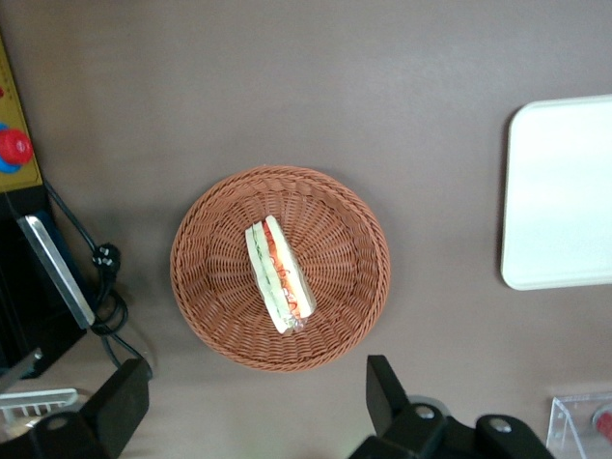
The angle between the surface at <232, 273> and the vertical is 90°.
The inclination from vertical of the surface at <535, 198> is 89°.
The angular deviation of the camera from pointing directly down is 14°.
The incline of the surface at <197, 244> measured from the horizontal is 60°.
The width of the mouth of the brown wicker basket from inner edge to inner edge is 27 cm.
